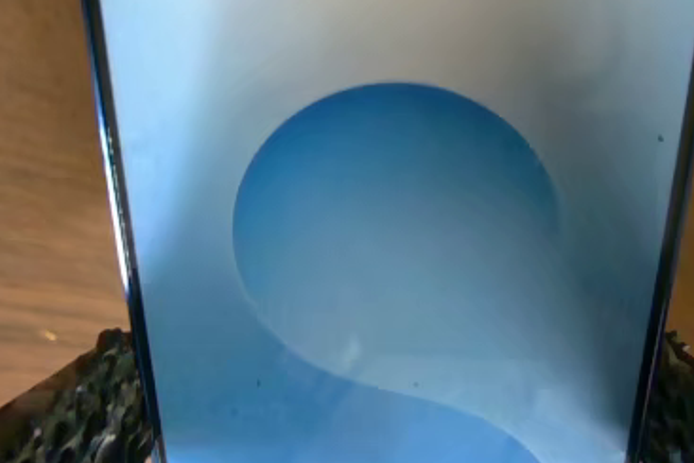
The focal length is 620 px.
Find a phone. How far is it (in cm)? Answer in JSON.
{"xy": [401, 12], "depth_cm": 6.9}
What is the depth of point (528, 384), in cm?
8.6
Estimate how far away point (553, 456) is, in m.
0.090
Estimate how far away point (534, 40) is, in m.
0.071
